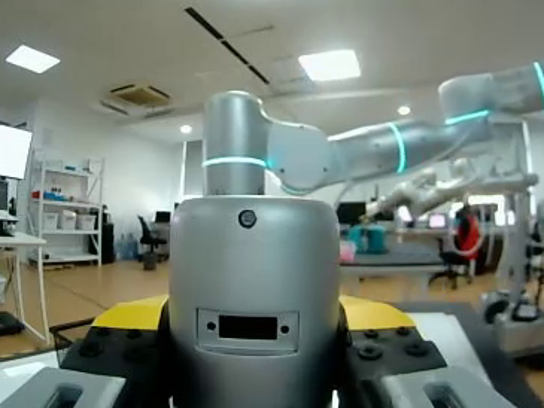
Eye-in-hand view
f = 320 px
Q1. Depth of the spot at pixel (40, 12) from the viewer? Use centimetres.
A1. In this image, the depth of the spot at pixel (40, 12) is roughly 186.9 centimetres.

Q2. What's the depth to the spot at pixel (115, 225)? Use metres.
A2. The depth of the spot at pixel (115, 225) is 5.234 metres.

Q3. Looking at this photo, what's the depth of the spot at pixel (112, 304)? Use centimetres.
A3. The spot at pixel (112, 304) lies at roughly 278.2 centimetres from the camera.

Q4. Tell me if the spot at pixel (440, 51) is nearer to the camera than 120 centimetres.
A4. No

